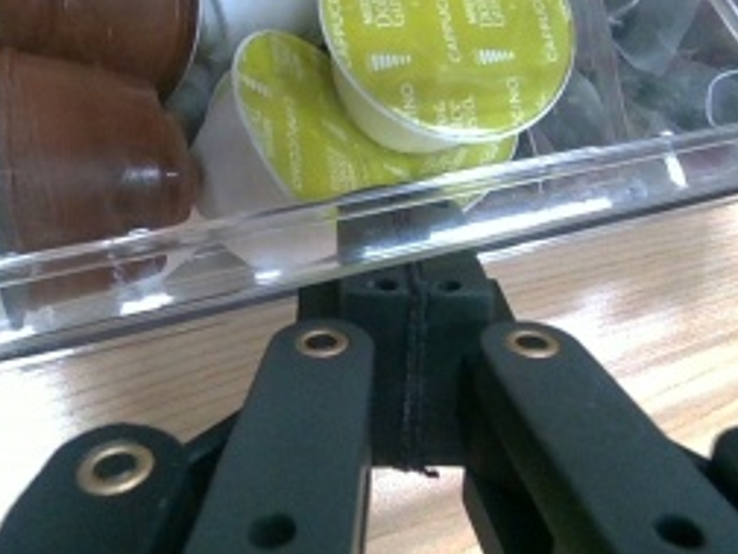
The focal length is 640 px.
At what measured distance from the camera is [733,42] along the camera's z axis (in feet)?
0.614

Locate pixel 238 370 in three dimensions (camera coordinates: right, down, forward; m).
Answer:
(-0.037, 0.026, 0.178)

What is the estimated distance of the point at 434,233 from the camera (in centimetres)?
10.3

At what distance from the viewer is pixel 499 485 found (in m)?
0.078

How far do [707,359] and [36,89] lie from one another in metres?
0.212

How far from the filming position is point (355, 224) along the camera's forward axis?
104mm

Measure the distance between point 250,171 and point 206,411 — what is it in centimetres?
8.2

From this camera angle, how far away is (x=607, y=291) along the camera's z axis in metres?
0.220

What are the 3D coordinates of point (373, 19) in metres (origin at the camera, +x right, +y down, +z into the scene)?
(0.001, -0.049, 0.119)

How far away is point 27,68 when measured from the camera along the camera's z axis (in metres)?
0.101

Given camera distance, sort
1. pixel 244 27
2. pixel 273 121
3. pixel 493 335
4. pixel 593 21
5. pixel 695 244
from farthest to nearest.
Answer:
pixel 695 244
pixel 593 21
pixel 244 27
pixel 273 121
pixel 493 335

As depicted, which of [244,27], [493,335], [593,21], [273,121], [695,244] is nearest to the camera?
[493,335]

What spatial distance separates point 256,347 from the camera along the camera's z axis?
183mm

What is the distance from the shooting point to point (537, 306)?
211mm

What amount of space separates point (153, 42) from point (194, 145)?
2.3cm

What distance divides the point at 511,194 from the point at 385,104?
0.035m

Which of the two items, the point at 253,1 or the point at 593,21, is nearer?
the point at 253,1

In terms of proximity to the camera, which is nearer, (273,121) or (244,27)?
(273,121)

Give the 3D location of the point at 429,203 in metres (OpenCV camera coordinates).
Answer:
(0.011, -0.013, 0.114)

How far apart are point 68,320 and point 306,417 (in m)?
0.052

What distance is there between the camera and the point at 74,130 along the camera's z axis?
0.102m

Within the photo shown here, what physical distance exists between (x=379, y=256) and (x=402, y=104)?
3.6cm
